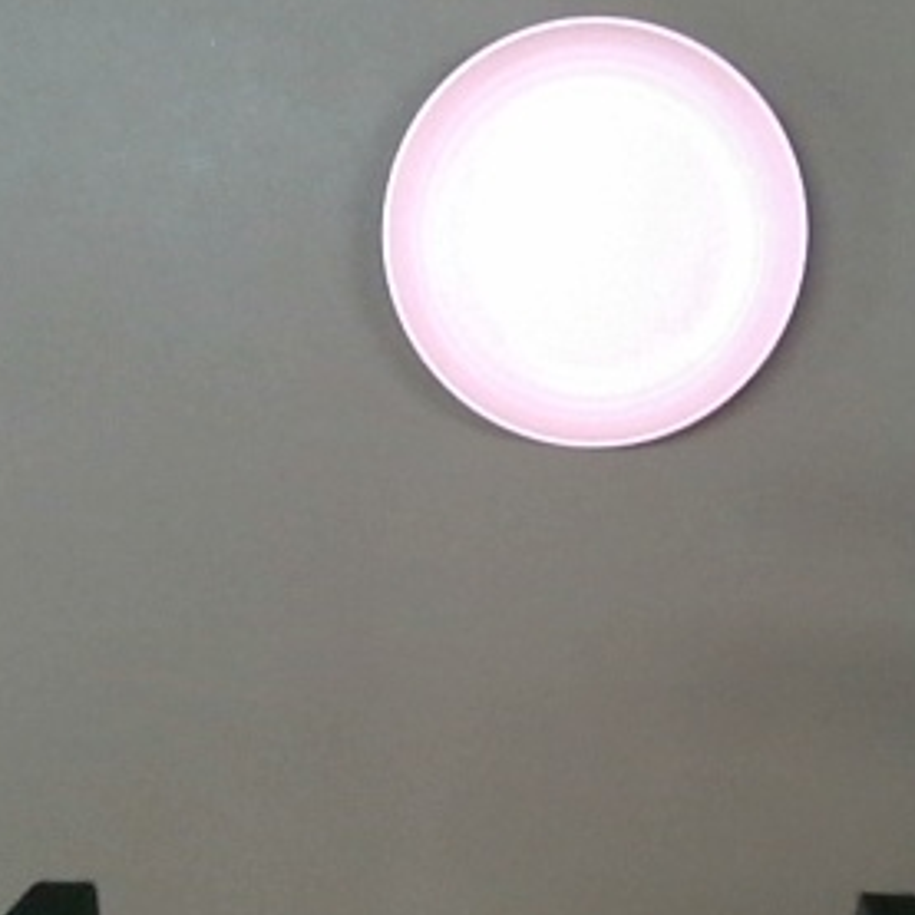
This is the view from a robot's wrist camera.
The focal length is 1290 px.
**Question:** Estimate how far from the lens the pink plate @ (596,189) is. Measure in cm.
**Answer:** 61.2

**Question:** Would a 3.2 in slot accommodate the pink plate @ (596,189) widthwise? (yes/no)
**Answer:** No

